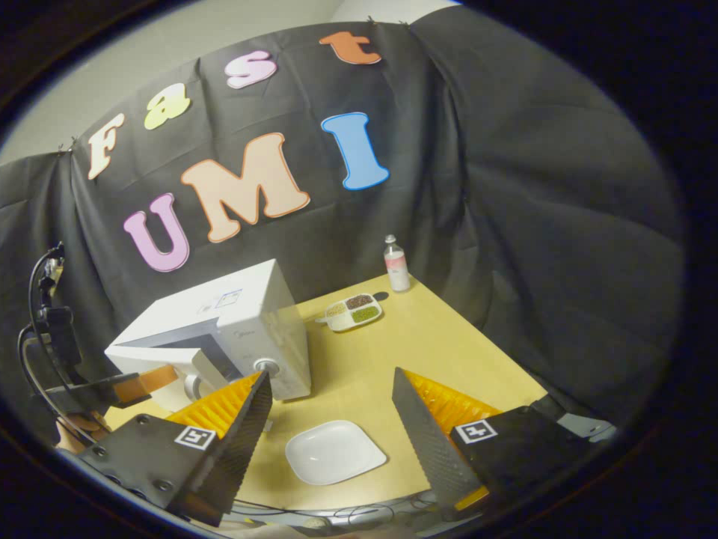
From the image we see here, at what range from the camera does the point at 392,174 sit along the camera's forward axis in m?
0.765

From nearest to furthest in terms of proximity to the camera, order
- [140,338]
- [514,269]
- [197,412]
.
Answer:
[197,412] → [140,338] → [514,269]

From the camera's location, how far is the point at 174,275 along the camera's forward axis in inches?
27.76

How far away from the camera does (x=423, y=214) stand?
846mm

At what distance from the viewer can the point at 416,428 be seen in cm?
9.3

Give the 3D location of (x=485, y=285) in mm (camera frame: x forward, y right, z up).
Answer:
(947, 561, -74)

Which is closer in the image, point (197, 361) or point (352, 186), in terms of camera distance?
point (197, 361)

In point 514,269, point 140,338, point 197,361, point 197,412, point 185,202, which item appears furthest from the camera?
point 514,269

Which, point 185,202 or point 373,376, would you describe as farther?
point 185,202

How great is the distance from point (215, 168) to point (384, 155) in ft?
1.871

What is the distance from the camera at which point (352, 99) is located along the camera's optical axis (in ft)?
2.080

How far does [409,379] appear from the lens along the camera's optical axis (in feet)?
0.405

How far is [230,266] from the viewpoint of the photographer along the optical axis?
2.444 feet

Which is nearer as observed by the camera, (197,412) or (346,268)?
(197,412)

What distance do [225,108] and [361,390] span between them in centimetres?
101.9

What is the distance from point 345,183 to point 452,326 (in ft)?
1.911

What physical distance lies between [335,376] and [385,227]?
0.573m

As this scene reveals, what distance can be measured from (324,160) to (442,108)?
21.86 inches

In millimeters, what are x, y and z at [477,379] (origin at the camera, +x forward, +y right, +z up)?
(358, 226, -222)

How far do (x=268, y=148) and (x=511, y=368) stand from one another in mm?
908

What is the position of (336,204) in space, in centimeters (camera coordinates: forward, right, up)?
(76.0, -6.8, 24.2)

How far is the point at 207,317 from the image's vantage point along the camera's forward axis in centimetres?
34.4

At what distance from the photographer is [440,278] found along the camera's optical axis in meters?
0.971
